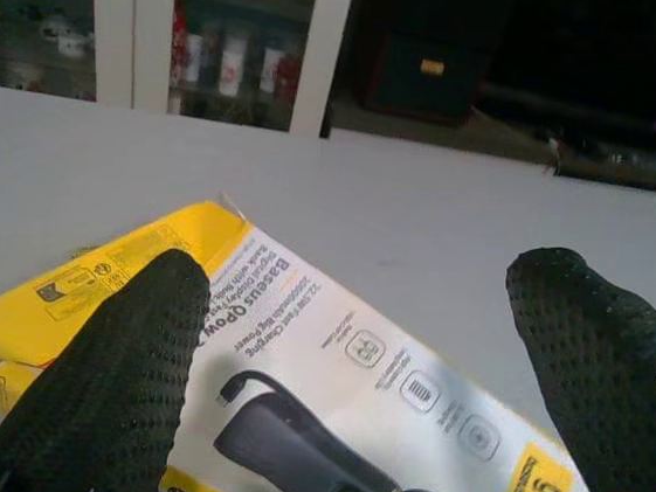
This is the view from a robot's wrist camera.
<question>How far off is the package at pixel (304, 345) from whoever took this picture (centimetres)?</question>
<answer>16.3</answer>
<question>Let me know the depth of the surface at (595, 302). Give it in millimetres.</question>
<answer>74</answer>
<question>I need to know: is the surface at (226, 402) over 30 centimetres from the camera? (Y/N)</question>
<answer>N</answer>
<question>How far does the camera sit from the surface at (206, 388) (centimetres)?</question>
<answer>14.8</answer>
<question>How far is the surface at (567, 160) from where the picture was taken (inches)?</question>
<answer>40.9</answer>
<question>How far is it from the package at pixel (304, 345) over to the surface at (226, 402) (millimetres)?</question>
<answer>32</answer>
